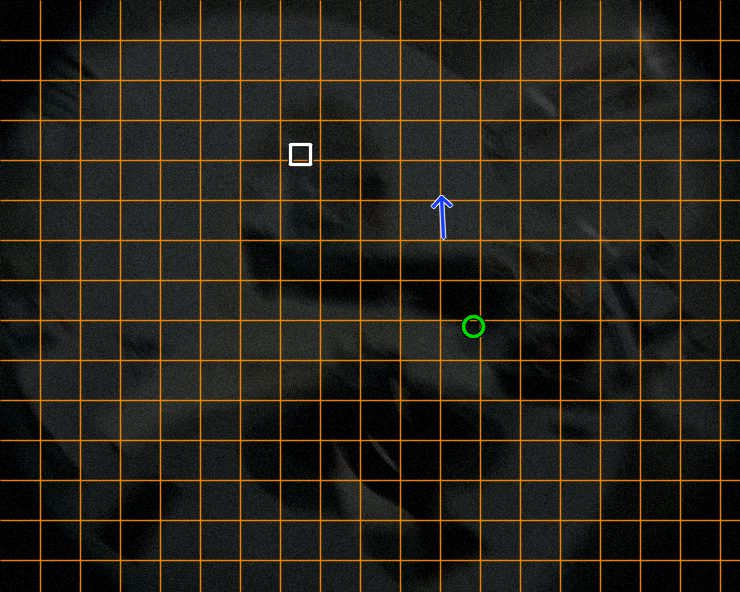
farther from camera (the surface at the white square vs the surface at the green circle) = surface at the white square
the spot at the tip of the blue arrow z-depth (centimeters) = 50.7
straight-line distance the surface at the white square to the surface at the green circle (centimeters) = 62.5
